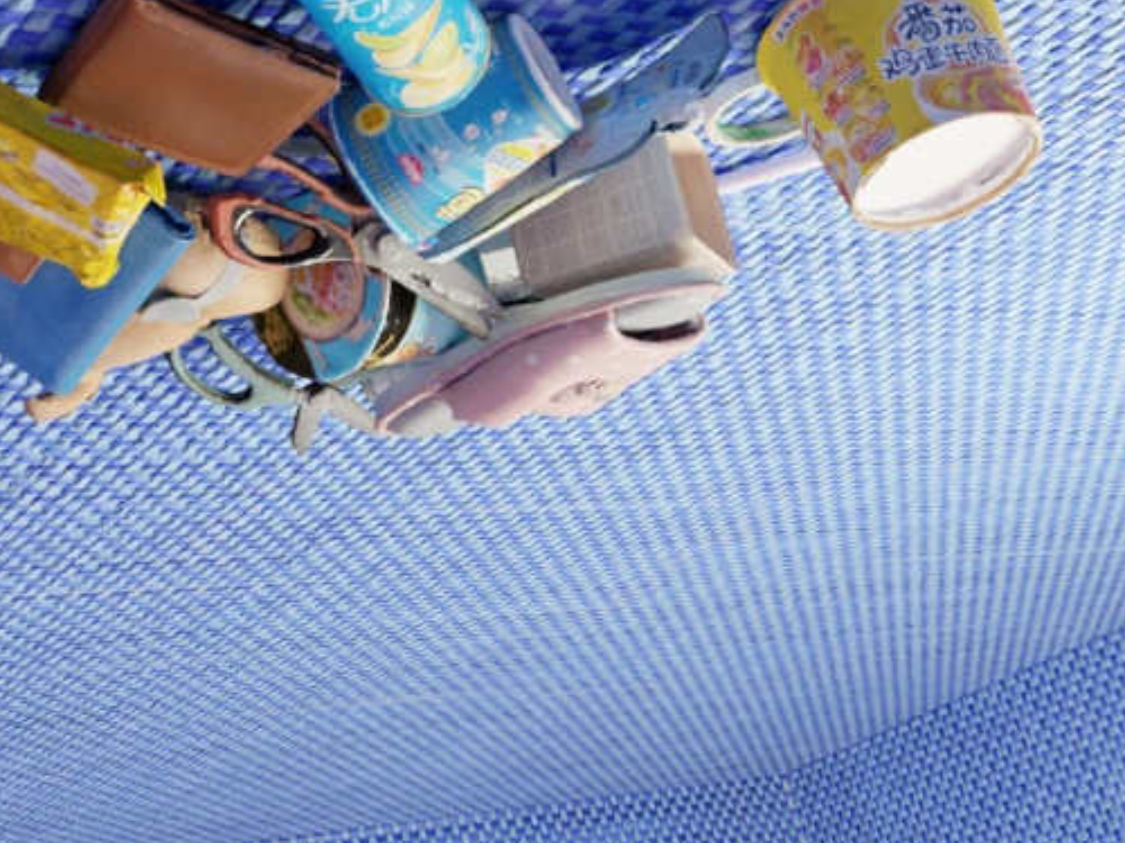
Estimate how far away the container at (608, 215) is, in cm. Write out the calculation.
Endpoints: (513, 248), (721, 198)
True span ~ 12.8 cm
Apparent span = sqrt((721 - 513)**2 + (248 - 198)**2) = 214 px
Focal length ~ 2060 px
Distance from the camera = focal length * true span / apparent span = 2060 * 12.8 / 214 = 123.2 cm
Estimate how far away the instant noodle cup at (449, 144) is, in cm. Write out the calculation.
Endpoints: (354, 183), (553, 56)
True span ~ 12.4 cm
Apparent span = sqrt((553 - 354)**2 + (183 - 56)**2) = 236 px
Distance from the camera = focal length * true span / apparent span = 2060 * 12.4 / 236 = 108.2 cm
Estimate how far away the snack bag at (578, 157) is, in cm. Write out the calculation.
Endpoints: (431, 258), (730, 42)
True span ~ 20.0 cm
Apparent span = sqrt((730 - 431)**2 + (258 - 42)**2) = 369 px
Distance from the camera = focal length * true span / apparent span = 2060 * 20.0 / 369 = 111.7 cm
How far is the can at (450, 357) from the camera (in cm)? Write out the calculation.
Endpoints: (368, 401), (538, 305)
True span ~ 13.0 cm
Apparent span = sqrt((538 - 368)**2 + (401 - 305)**2) = 195 px
Distance from the camera = focal length * true span / apparent span = 2060 * 13.0 / 195 = 137.3 cm
